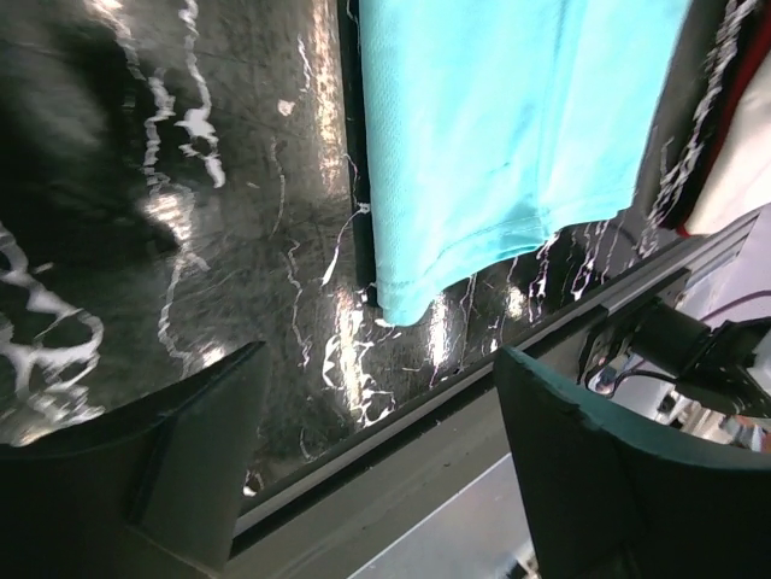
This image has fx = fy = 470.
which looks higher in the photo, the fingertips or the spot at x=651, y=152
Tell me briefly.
In the photo, the spot at x=651, y=152 appears higher than the fingertips.
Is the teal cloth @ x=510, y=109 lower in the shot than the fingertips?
No.
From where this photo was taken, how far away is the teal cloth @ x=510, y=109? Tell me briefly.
Roughly 221 mm from the viewpoint.
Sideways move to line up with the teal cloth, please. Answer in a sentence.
I'd say 59 mm to the right.
